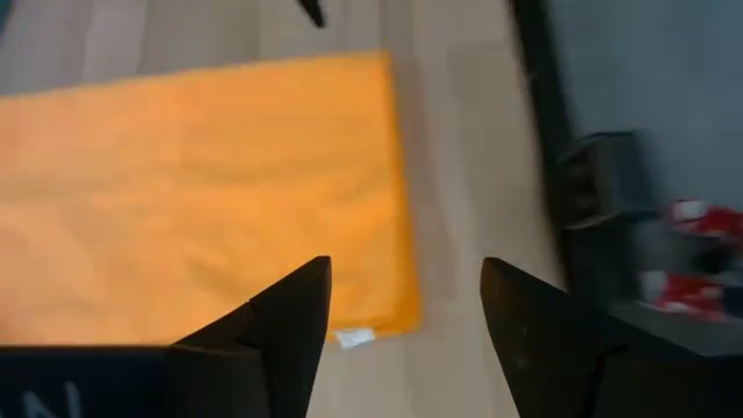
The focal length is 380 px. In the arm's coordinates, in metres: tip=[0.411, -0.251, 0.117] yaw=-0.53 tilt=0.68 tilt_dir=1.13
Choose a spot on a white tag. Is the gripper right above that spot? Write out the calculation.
White tag: at (352, 337)
Spot straight below the gripper: (406, 309)
Gap right in the image ≈ -0.033 m
Gap up in the image ≈ -0.015 m
Image right, in the arm's axes = (cos(yaw), sin(yaw)) = (cos(-0.53), sin(-0.53)) = (0.863, -0.506)
Image up, in the arm's axes = (-sin(yaw), cos(yaw)) = (0.506, 0.863)
Move = gap right × image right + gap up × image up = -0.033 × (0.863, -0.506) + (-0.015) × (0.506, 0.863) = (-0.036, 0.004) m
Target = tip + move = (0.411, -0.251) + (-0.036, 0.004) = (0.375, -0.247) m
Distance to move = √((-0.036)² + 0.004²) = 0.036 m
Lined up (within 0.02 m)? 0.036 ≥ 0.02, so no
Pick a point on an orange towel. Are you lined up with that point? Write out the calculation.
Orange towel: at (194, 178)
Spot straight below the gripper: (406, 309)
Gap right in the image ≈ -0.145 m
Gap up in the image ≈ 0.089 m
Image right, in the arm's axes = (cos(yaw), sin(yaw)) = (cos(-0.53), sin(-0.53)) = (0.863, -0.506)
Image up, in the arm's axes = (-sin(yaw), cos(yaw)) = (0.506, 0.863)
Move = gap right × image right + gap up × image up = -0.145 × (0.863, -0.506) + 0.089 × (0.506, 0.863) = (-0.080, 0.150) m
Target = tip + move = (0.411, -0.251) + (-0.080, 0.150) = (0.331, -0.101) m
Distance to move = √((-0.080)² + 0.150²) = 0.170 m
Lined up (within 0.02 m)? 0.170 ≥ 0.02, so no
